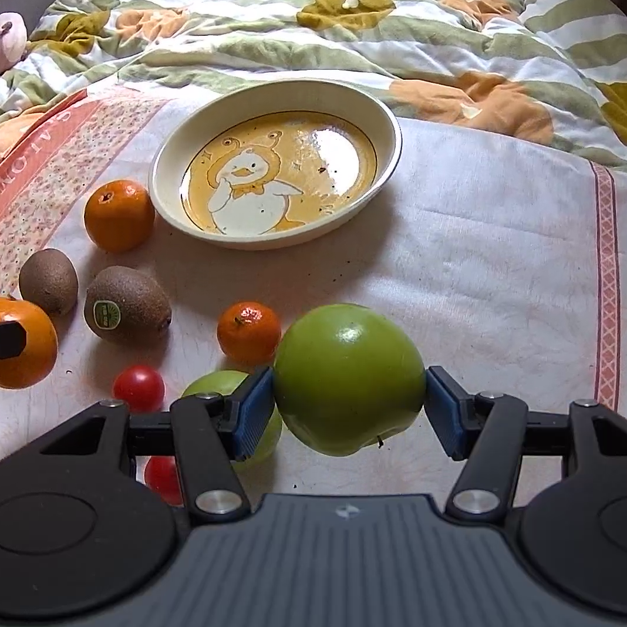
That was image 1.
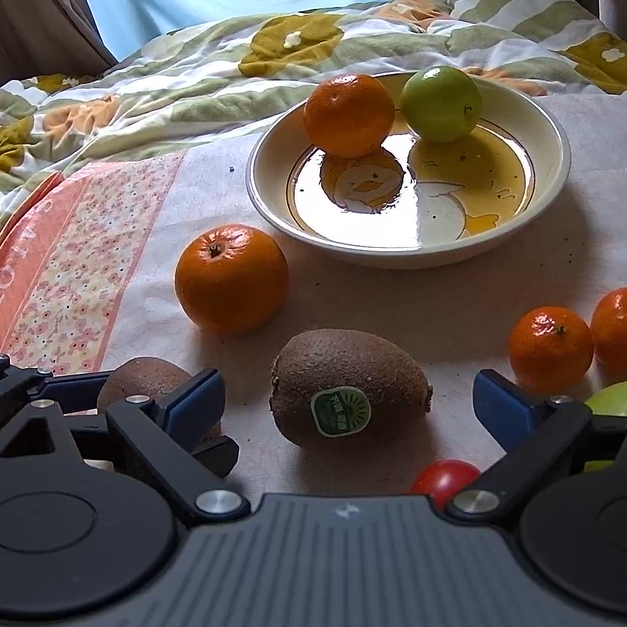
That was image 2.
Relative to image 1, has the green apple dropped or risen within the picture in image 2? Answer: Risen.
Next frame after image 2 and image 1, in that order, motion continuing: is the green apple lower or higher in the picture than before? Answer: Lower.
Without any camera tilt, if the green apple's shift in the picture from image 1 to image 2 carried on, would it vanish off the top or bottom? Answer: Top.
